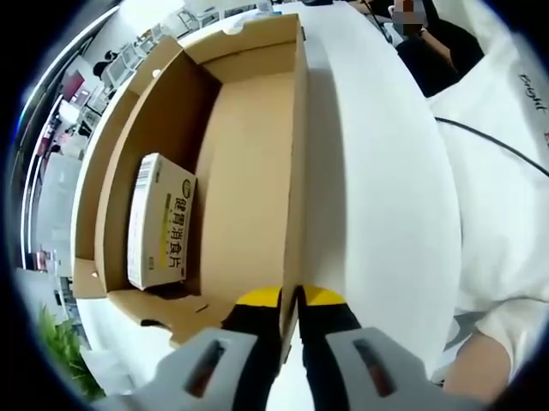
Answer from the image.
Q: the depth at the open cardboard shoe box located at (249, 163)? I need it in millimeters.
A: Looks like 173 mm.
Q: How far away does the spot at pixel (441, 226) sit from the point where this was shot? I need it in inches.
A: 5.0 in, roughly.
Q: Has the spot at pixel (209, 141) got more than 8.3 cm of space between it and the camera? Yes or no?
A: Yes
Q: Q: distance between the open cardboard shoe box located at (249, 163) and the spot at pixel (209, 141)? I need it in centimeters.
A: 6.7 cm or so.
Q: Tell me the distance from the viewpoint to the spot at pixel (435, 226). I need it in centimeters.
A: Looks like 13.0 cm.
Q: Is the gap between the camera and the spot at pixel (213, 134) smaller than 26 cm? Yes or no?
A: Yes
